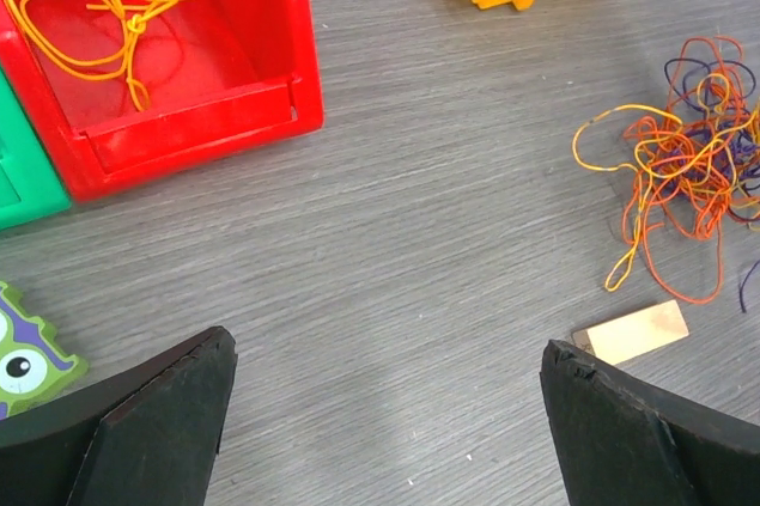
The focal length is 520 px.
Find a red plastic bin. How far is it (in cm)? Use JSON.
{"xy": [224, 59], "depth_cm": 28.4}
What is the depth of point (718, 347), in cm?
34.6
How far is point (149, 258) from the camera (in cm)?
24.6
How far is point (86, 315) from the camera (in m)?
0.23
